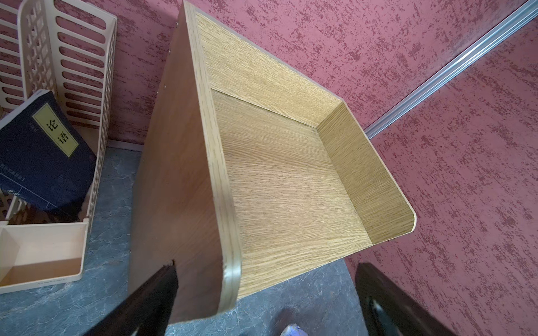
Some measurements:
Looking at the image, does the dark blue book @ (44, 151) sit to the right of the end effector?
no
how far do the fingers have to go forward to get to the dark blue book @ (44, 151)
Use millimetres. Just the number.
207
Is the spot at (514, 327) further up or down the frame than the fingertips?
down
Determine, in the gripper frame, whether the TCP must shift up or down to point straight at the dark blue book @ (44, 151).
down
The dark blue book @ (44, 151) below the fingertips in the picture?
no
